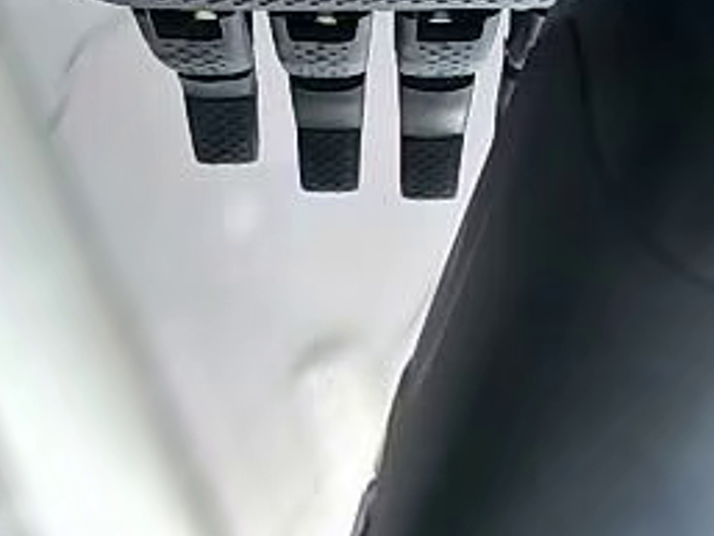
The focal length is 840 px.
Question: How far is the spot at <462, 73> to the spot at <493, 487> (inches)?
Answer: approx. 3.7 inches

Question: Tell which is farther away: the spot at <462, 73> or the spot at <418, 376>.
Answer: the spot at <462, 73>

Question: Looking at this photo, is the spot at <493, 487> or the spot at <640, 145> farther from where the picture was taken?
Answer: the spot at <493, 487>

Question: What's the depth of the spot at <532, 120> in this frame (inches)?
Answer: approx. 3.0 inches

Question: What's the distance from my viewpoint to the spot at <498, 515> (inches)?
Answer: approx. 3.5 inches

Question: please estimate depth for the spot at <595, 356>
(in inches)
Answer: approx. 3.1 inches

